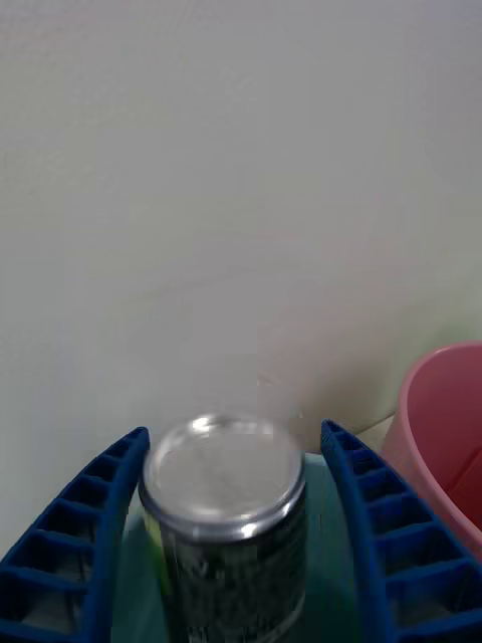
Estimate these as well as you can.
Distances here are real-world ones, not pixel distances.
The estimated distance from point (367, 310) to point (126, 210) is 23.7 cm.
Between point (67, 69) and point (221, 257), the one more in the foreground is point (67, 69).
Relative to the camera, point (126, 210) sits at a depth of 20.9 cm.
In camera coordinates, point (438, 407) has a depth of 30.5 cm.
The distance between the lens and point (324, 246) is 29.3 cm.
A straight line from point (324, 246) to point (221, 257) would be 8.5 cm long.
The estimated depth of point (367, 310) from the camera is 35.9 cm.
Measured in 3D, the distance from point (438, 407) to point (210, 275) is 20.4 cm.
